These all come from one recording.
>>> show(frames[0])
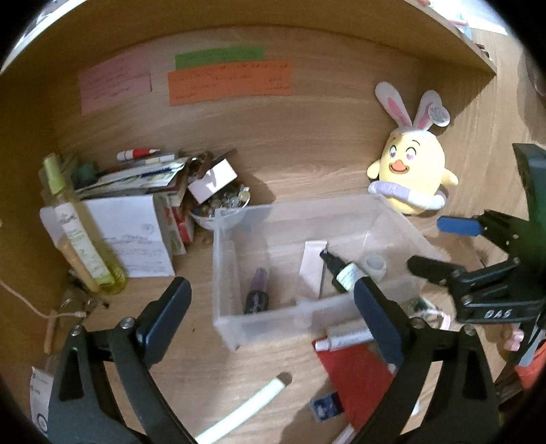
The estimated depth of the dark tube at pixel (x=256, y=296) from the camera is 21.9 cm.
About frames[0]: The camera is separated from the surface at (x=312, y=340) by 20.2 cm.
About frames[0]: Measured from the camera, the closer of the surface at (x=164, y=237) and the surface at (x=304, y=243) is the surface at (x=164, y=237).
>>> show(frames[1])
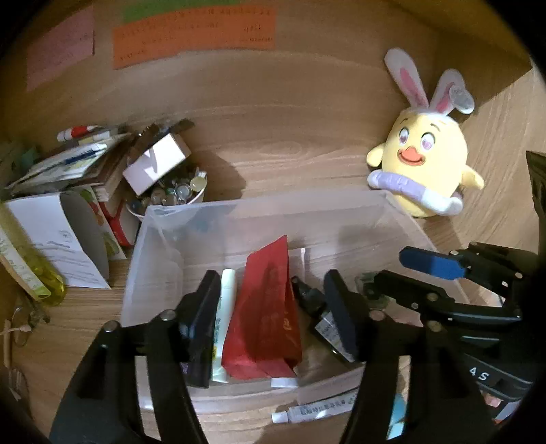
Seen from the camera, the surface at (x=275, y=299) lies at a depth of 15.0 cm.
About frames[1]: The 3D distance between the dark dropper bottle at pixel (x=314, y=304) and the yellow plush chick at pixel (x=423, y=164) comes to 24.0 cm.
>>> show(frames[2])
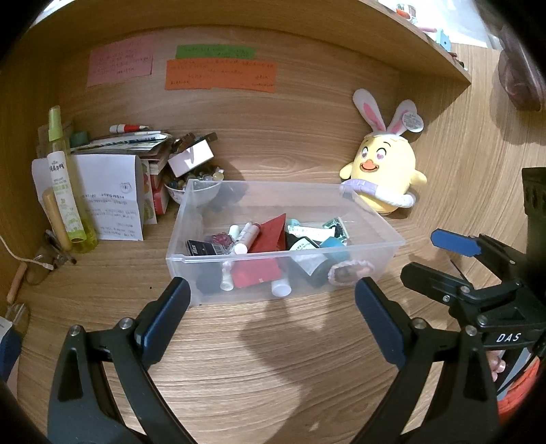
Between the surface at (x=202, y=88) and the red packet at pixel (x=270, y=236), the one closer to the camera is the red packet at pixel (x=270, y=236).
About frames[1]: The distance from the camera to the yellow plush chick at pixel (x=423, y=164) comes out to 23.0 cm.
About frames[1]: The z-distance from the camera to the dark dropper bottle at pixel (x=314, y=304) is 16.0 cm.
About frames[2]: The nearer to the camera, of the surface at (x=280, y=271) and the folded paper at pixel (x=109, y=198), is the surface at (x=280, y=271).
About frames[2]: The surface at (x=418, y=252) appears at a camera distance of 32.3 cm.
